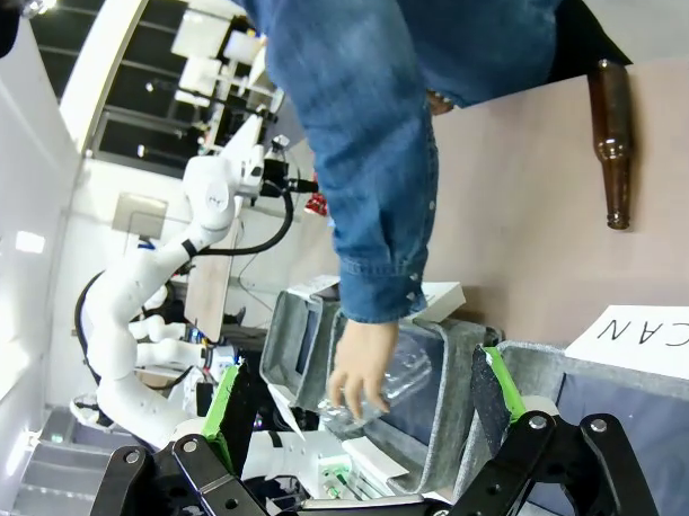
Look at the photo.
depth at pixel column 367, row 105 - 13.4 in.
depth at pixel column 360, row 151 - 14.2 in.
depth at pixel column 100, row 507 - 2.6 in.
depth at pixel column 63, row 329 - 178.6 in.
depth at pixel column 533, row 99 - 20.1 in.
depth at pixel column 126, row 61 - 198.2 in.
